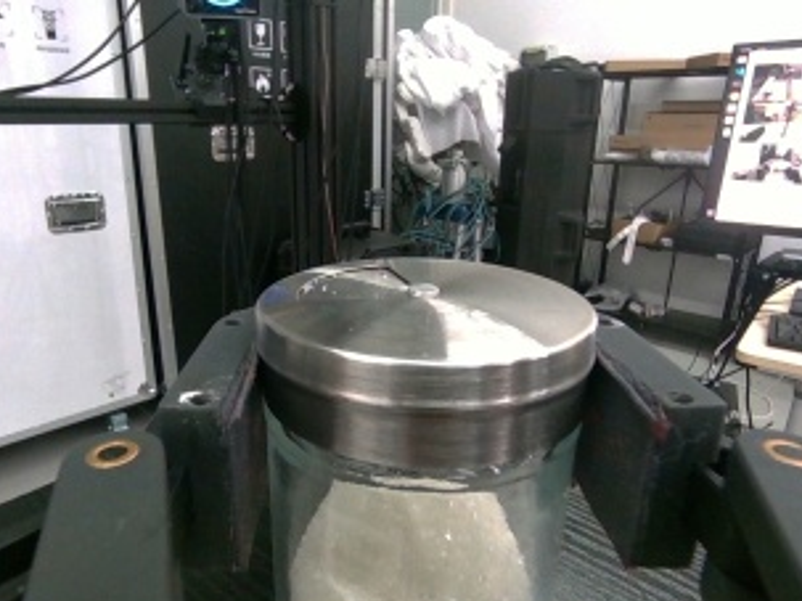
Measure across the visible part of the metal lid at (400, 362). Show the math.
True size ~ 4.6 cm
Endpoints: (263, 362), (591, 362)
Size in pixels = 591 - 263 = 328 px
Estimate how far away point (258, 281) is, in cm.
204.2
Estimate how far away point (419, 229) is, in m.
2.21
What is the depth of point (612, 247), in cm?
262.0
